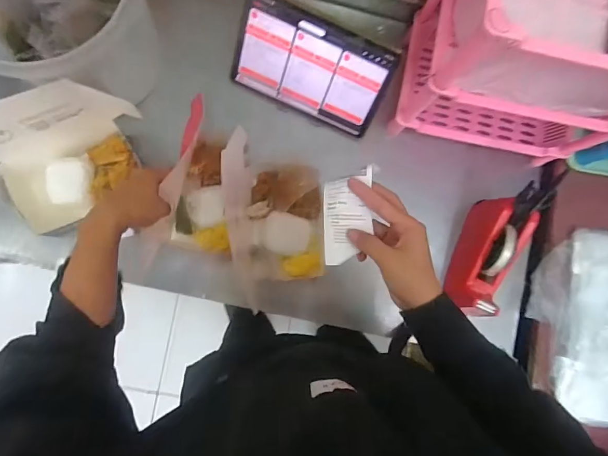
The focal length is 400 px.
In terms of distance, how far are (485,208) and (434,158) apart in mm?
132

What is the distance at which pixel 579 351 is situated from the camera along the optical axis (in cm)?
66.2

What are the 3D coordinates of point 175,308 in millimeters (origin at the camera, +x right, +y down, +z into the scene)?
(-456, 284, 1434)

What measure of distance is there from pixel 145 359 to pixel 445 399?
4.036 feet

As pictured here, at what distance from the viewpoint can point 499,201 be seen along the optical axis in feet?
2.146

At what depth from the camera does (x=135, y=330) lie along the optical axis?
1.378 m

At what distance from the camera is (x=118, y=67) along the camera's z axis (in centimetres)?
58.2

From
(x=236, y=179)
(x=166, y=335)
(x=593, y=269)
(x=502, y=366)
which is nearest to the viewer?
(x=502, y=366)

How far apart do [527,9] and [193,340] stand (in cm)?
135.6

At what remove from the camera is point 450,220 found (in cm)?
76.7

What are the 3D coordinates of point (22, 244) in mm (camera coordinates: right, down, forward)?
(-521, 30, 749)

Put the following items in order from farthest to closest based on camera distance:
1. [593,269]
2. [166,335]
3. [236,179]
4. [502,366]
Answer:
[166,335] > [593,269] > [236,179] > [502,366]

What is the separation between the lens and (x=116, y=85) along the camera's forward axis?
602 mm

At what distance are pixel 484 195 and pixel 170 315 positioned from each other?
1113 mm

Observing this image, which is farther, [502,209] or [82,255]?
[502,209]

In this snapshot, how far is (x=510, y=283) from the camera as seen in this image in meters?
0.724

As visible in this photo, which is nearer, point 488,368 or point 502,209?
point 488,368

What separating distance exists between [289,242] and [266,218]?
6.4 cm

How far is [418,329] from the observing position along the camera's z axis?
43.7cm

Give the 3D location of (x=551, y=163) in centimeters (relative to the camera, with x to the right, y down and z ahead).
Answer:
(44.7, -11.7, 72.6)

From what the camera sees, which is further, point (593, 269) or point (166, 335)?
point (166, 335)

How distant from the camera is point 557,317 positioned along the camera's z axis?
664 millimetres

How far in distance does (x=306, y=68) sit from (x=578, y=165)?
49.8 cm
